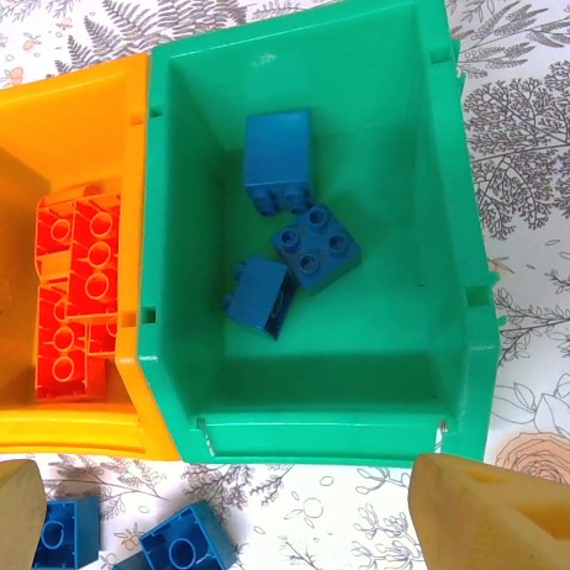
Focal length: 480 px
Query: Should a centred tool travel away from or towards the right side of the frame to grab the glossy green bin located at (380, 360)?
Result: towards
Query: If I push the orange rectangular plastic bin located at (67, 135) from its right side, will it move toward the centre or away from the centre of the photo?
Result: away from the centre
